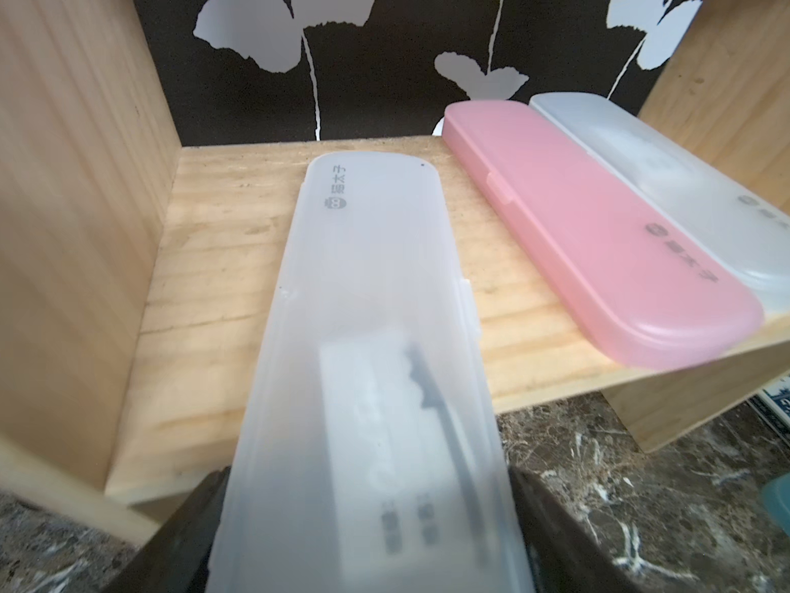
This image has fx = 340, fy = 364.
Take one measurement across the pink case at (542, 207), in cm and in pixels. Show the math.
True span: about 19.8 cm
Edges: (444, 123), (717, 356)
Apparent span = sqrt((717 - 444)^2 + (356 - 123)^2) = 359 px
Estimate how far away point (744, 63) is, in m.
0.227
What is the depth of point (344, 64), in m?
0.347
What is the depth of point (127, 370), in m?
0.119
